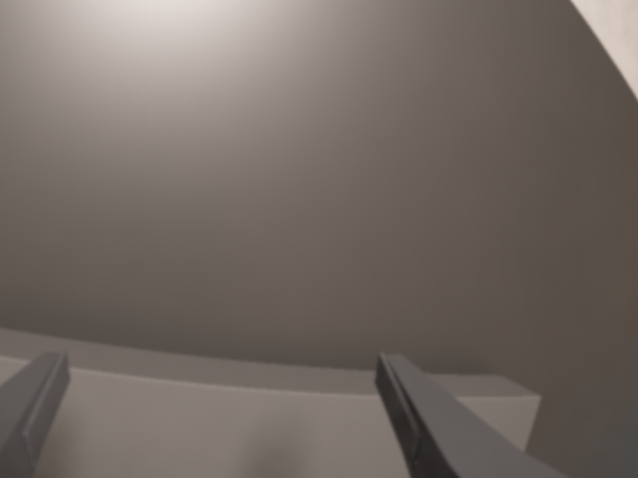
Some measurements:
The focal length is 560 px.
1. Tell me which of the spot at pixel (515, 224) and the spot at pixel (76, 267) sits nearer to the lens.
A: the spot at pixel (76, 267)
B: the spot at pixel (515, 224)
A: the spot at pixel (76, 267)
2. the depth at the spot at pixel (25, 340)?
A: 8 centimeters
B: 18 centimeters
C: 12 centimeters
B: 18 centimeters
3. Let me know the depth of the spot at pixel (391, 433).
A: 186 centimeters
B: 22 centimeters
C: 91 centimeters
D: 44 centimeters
B: 22 centimeters
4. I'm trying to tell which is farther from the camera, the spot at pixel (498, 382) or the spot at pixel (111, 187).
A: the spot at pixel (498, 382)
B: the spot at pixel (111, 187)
A: the spot at pixel (498, 382)
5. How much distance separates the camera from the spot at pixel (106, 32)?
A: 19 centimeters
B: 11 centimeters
A: 19 centimeters
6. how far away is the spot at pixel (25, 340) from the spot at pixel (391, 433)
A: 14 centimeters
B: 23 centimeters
A: 14 centimeters
